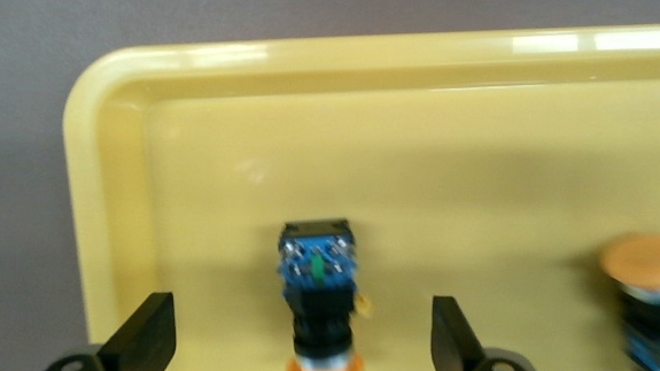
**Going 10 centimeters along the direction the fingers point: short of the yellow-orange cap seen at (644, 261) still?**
no

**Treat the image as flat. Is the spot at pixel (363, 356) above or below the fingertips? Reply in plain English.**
In the image, the spot at pixel (363, 356) is below the fingertips.

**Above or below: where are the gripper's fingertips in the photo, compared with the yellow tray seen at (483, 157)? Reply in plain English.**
In the photo, the gripper's fingertips are below the yellow tray seen at (483, 157).

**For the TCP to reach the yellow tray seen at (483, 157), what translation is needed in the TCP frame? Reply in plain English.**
8.6 centimeters to the right, 4.6 centimeters up and 6.6 centimeters forward to reach the yellow tray seen at (483, 157).

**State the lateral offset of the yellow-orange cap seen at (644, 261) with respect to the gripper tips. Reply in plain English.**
Should be 16.0 centimeters to the right.

